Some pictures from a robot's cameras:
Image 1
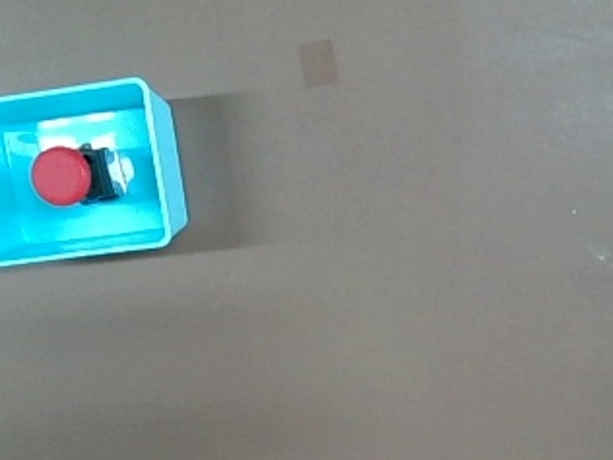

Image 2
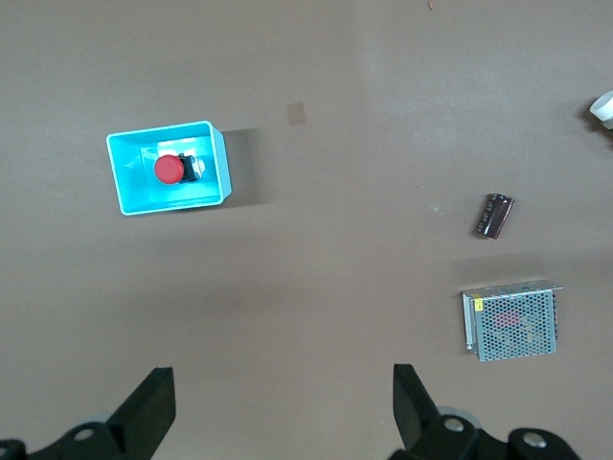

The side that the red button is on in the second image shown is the left.
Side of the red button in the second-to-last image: left.
